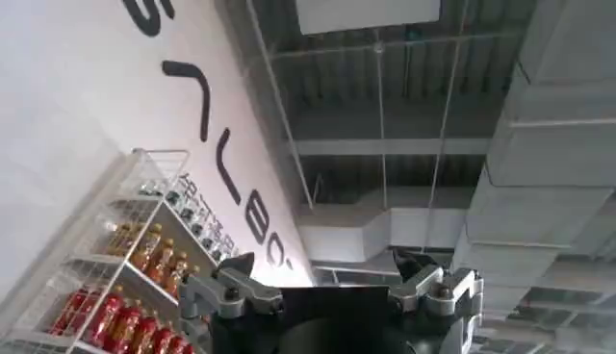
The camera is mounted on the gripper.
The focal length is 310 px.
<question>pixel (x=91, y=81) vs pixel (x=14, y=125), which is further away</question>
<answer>Pixel (x=91, y=81).</answer>
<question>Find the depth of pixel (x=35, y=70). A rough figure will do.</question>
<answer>About 42 cm.</answer>
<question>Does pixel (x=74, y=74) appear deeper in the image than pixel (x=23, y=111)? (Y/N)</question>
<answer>Y.</answer>
